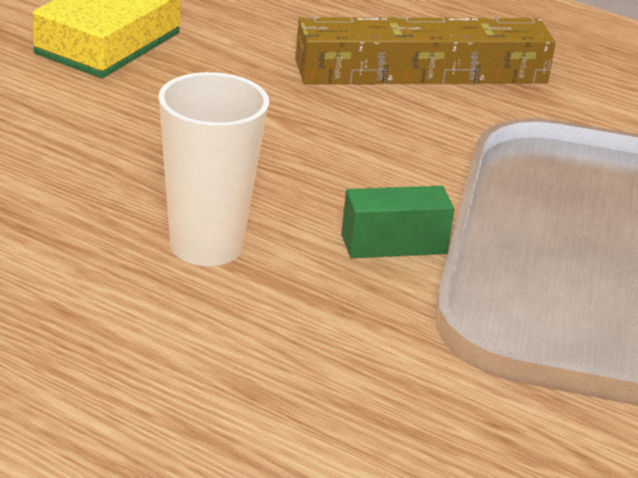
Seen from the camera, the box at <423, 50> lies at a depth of one hundred eighteen centimetres.
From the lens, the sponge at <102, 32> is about one hundred fifteen centimetres away.
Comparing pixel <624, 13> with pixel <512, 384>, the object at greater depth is pixel <624, 13>.
